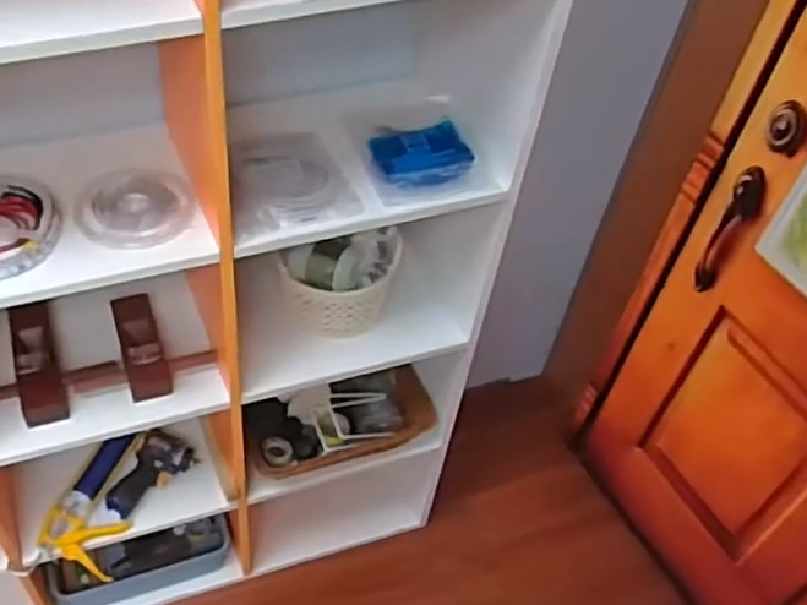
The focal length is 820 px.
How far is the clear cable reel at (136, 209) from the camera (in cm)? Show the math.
Endpoints: (78, 209), (194, 209)
Physical span ≈ 15.2 cm
Apparent span = 194 - 78 = 116 px
Distance from the camera = focal length · physical span / apparent span = 820 · 15.2 / 116 = 107.4 cm
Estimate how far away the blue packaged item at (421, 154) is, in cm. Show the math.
Endpoints: (371, 165), (471, 148)
Physical span ≈ 13.8 cm
Apparent span = √((471 - 371)² + (165 - 148)²) = 101 px
Distance from the camera = focal length · physical span / apparent span = 820 · 13.8 / 101 = 112.0 cm
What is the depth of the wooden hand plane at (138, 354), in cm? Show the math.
Endpoints: (126, 296), (155, 398)
Physical span ≈ 16.5 cm
Apparent span = √((155 - 126)² + (398 - 296)²) = 106 px
Distance from the camera = focal length · physical span / apparent span = 820 · 16.5 / 106 = 127.6 cm
